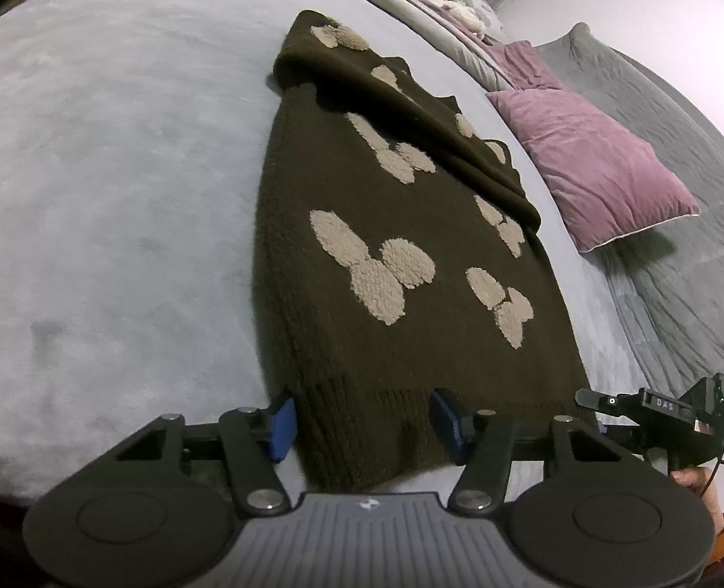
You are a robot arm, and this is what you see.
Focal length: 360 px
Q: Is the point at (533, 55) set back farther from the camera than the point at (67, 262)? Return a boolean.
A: True
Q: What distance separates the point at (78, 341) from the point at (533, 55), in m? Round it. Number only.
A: 1.77
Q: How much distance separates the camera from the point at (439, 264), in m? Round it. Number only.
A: 0.26
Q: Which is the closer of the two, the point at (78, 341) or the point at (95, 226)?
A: point at (78, 341)
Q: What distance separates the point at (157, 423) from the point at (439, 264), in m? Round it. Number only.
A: 0.22
